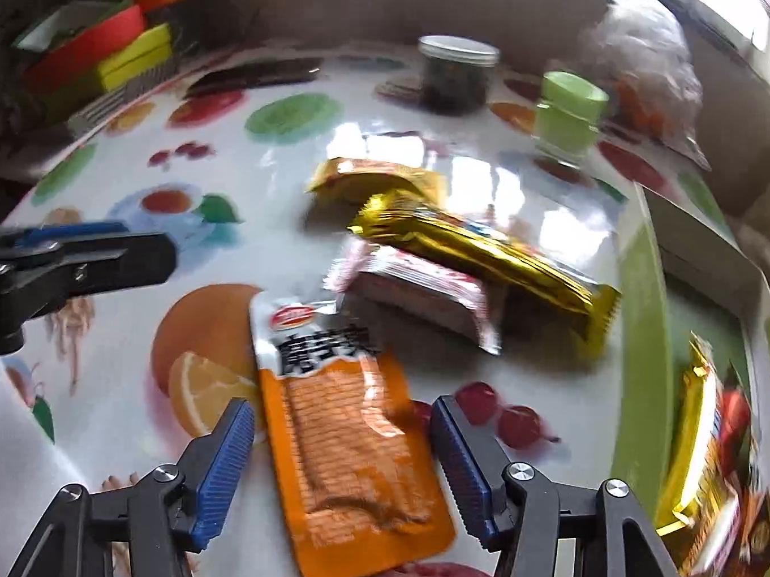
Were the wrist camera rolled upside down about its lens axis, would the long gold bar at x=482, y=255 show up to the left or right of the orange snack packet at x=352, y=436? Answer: Left
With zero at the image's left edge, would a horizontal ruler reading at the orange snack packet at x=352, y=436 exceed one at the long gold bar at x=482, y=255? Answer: No
